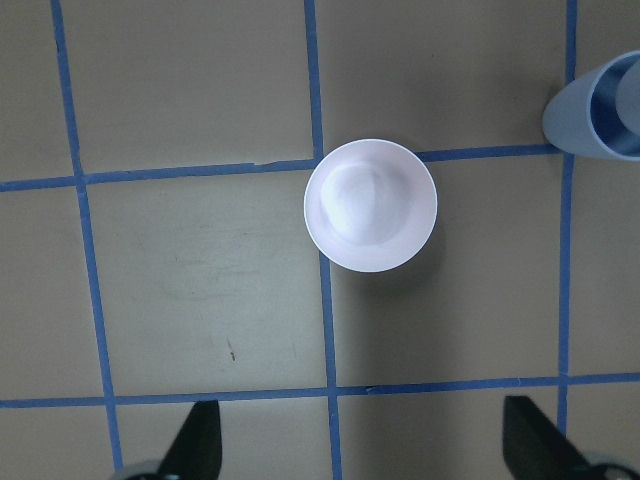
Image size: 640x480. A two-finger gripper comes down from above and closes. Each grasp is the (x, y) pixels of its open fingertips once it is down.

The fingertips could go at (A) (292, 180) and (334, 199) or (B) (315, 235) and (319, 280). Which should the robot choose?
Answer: A

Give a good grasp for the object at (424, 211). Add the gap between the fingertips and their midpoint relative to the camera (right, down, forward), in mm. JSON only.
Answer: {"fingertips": [[378, 193], [422, 152]], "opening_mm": 55, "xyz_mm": [73, -64, 434]}

